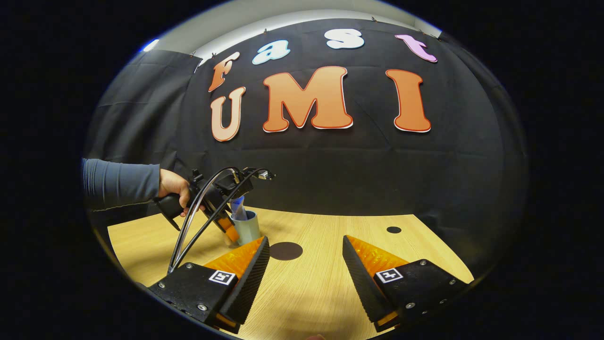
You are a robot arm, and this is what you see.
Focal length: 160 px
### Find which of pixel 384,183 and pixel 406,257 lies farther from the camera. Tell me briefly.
The farther one is pixel 384,183.

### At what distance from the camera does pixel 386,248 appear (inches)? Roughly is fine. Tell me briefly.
I'd say 13 in.

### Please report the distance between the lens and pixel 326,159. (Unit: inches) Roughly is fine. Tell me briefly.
About 22 in from the camera.

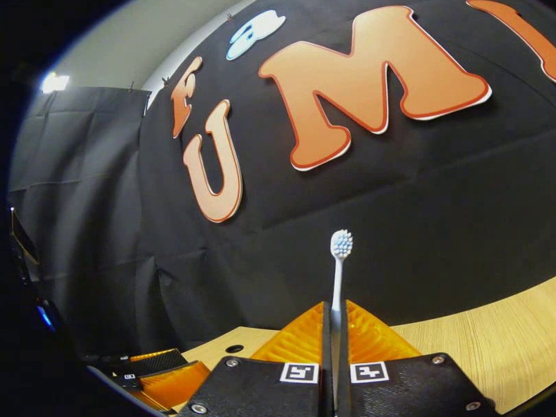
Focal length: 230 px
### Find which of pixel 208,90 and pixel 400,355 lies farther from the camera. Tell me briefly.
The farther one is pixel 208,90.

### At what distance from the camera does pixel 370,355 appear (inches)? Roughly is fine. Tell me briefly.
I'd say 3 in.

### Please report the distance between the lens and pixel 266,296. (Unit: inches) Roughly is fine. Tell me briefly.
About 20 in from the camera.

